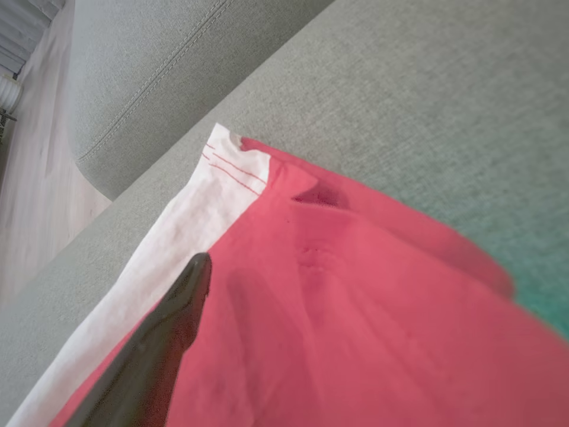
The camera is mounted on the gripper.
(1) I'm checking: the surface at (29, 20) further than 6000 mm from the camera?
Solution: Nope.
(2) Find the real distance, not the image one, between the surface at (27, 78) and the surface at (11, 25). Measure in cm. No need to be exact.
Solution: Around 63 cm.
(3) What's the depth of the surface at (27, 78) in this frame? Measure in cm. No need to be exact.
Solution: That's 247 cm.
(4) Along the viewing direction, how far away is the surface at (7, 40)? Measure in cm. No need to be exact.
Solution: Somewhere near 264 cm.
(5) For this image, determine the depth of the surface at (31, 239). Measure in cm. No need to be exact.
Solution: I'd estimate 129 cm.
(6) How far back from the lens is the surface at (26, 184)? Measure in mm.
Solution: 1567 mm, roughly.
